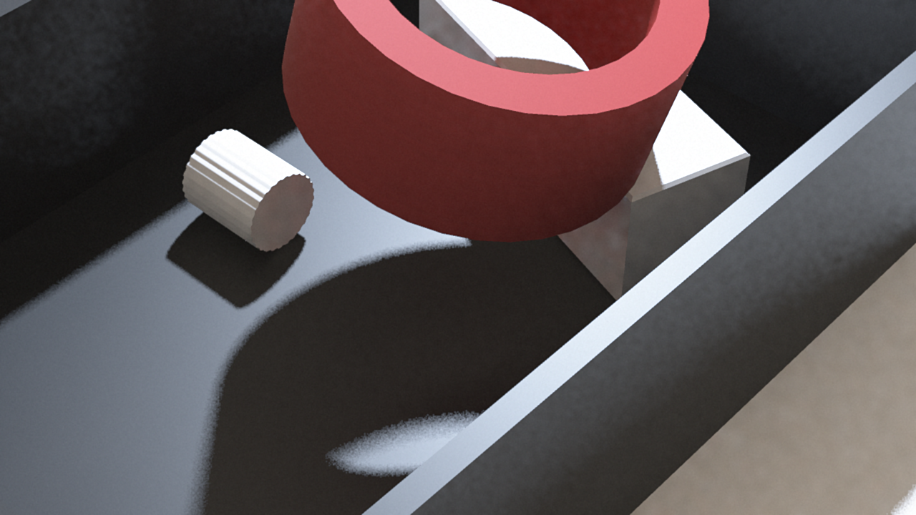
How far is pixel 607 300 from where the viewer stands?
49.4cm

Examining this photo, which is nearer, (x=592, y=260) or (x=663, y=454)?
(x=663, y=454)

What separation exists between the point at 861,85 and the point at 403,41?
173mm

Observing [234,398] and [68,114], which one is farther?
[68,114]

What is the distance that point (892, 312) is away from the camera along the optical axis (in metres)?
0.496

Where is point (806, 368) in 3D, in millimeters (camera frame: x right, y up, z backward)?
(95, -30, -480)

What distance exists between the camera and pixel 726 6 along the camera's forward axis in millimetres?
545

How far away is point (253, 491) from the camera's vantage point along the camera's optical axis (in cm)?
44.3

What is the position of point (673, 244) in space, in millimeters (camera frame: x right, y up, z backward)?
(60, 4, -486)

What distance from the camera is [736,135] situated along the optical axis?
0.547 meters

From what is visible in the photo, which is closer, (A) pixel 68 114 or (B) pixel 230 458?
(B) pixel 230 458

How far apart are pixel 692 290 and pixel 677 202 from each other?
0.248 ft

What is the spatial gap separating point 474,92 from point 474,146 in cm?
1.5

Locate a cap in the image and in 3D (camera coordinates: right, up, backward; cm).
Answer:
(248,189), at (-5.8, 1.9, -49.2)

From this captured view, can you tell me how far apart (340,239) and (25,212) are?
0.091 metres

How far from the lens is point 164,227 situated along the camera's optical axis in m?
0.513

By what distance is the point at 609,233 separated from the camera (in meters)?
0.482

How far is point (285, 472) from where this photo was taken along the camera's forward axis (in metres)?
0.447
